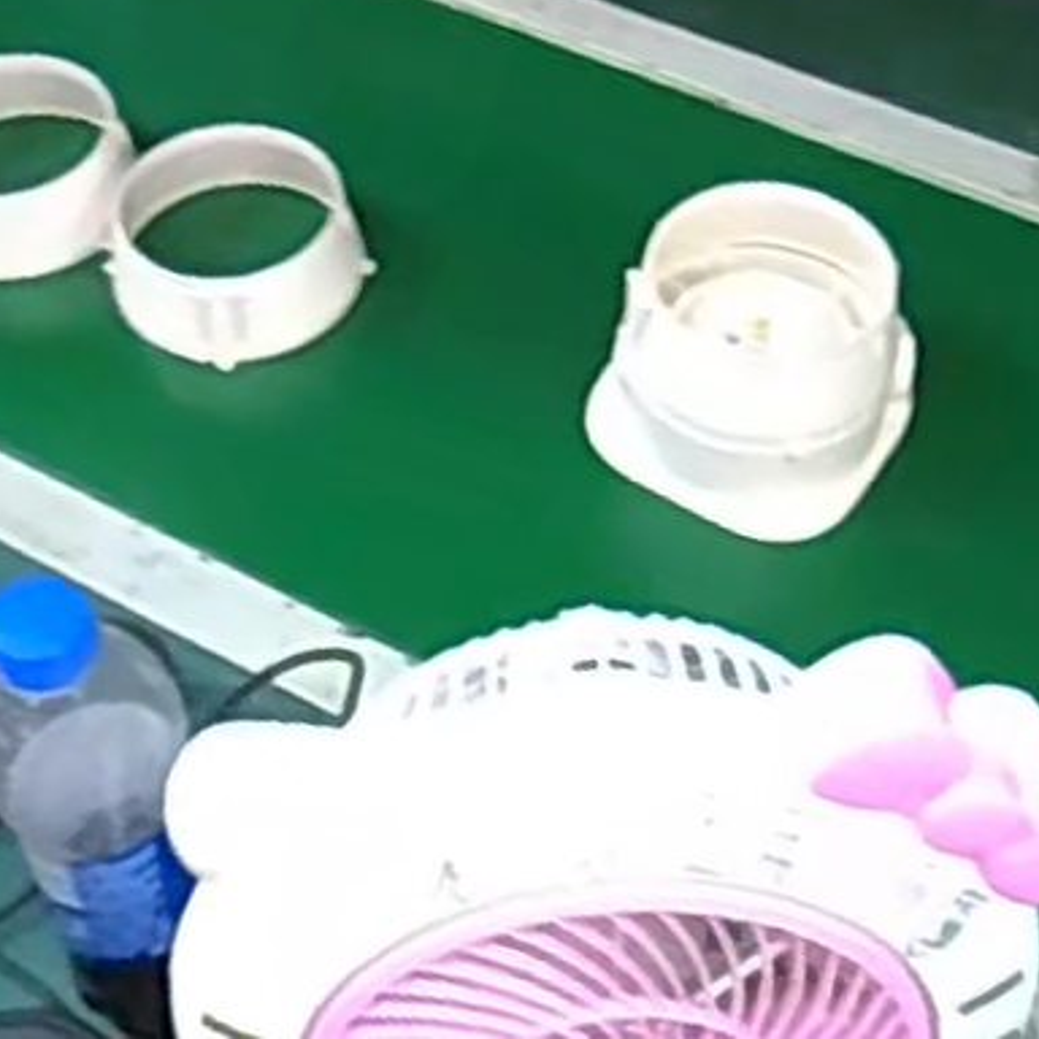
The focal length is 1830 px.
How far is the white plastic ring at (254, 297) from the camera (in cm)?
94.1
